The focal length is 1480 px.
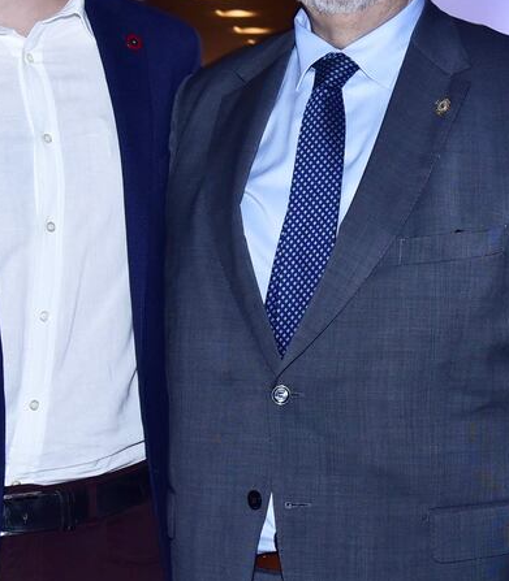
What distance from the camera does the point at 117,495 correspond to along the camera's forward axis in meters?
2.28

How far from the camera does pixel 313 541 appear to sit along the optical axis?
2.09 meters

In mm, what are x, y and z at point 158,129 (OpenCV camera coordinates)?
(-159, -266, 2435)

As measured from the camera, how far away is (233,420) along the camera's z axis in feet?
7.02

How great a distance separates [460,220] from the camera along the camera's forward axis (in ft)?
6.74

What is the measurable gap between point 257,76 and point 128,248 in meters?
0.38

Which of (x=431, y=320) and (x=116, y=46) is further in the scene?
(x=116, y=46)

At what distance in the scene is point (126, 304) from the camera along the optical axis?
2.30 m

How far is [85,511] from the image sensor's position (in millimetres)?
2236

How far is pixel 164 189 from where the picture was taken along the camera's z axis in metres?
2.41

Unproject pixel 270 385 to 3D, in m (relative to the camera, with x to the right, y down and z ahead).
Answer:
(0.02, 0.13, 2.10)

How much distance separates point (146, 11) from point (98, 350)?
0.65 metres

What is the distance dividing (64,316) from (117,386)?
0.47ft

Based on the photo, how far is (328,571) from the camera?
209 centimetres

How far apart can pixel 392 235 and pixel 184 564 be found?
23.5 inches

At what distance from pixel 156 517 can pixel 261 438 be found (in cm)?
31

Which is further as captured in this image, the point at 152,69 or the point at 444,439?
the point at 152,69

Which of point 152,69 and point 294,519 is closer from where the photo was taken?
point 294,519

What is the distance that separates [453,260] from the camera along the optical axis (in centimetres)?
204

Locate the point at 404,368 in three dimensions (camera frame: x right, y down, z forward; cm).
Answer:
(20, 11, 205)

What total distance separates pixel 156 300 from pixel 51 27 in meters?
0.47
